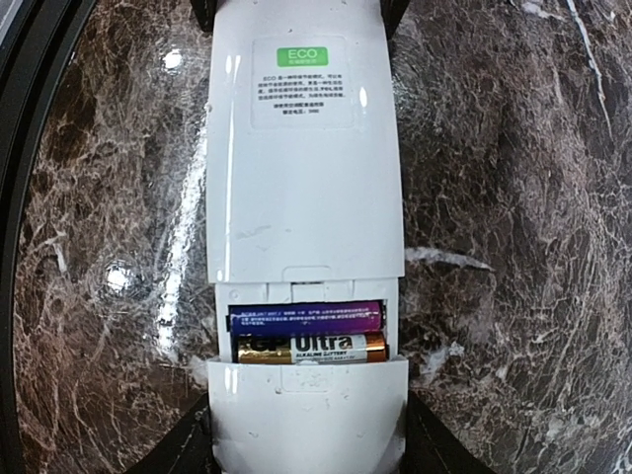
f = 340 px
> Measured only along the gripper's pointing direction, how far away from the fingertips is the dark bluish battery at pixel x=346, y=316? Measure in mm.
10 mm.
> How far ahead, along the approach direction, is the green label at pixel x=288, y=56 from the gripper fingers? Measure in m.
0.040 m.
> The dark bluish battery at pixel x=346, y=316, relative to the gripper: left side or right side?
Right.
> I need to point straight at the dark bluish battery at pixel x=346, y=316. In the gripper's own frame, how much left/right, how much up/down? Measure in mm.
Right 10 mm; up 29 mm.
